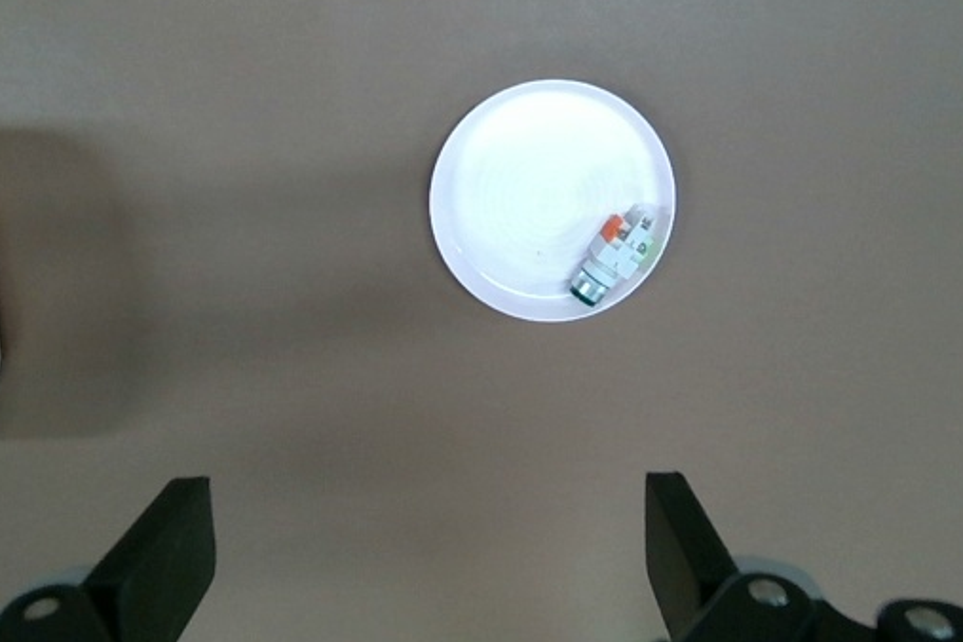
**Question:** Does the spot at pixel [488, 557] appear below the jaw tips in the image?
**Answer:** yes

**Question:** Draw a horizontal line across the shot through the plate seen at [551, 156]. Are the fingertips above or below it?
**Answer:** below

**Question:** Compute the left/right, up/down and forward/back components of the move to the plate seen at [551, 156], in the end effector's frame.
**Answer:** 7.2 cm to the right / 6.2 cm up / 40.8 cm forward

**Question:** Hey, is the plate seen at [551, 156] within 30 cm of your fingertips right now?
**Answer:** no

